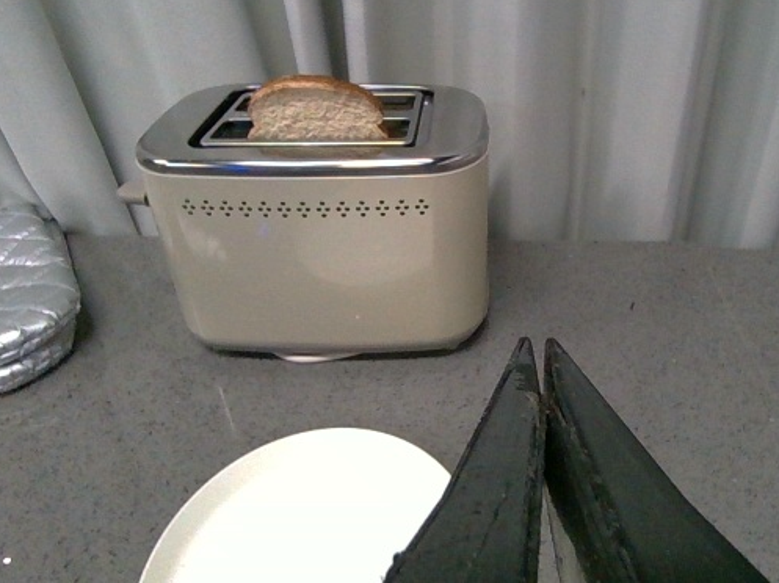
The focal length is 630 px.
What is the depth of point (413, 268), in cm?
45.0
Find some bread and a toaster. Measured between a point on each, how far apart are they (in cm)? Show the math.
Bread: at (297, 108), depth ≈ 42.2 cm
Toaster: at (309, 246), depth ≈ 43.8 cm
Offset in the image plane ≈ 9.4 cm
Depth offset = 43.8 - 42.2 = 1.6 cm
Total distance = √(offset in the image plane² + depth offset²) = √(9.4² + 1.6²) = 9.5 cm
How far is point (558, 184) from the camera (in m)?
0.667
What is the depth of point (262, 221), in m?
0.427
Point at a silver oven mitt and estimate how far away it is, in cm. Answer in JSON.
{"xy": [21, 278], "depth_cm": 53.8}
